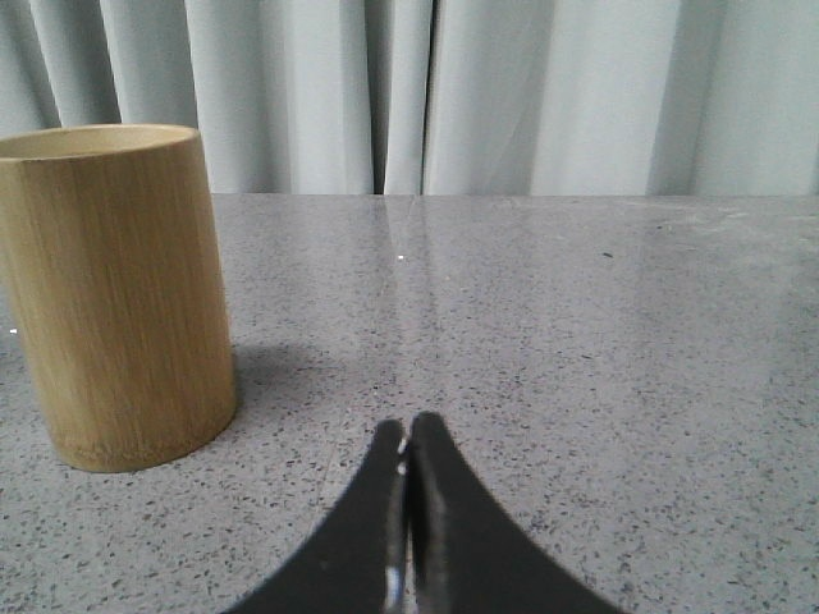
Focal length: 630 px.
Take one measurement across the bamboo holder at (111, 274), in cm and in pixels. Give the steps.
Real size ≈ 14.8 cm
Edges: (89, 126), (139, 467)
Size in the image = √((139 - 89)² + (467 - 126)²) = 345 px
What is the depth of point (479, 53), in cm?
61.9
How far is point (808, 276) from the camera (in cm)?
44.4
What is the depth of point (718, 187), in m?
0.661
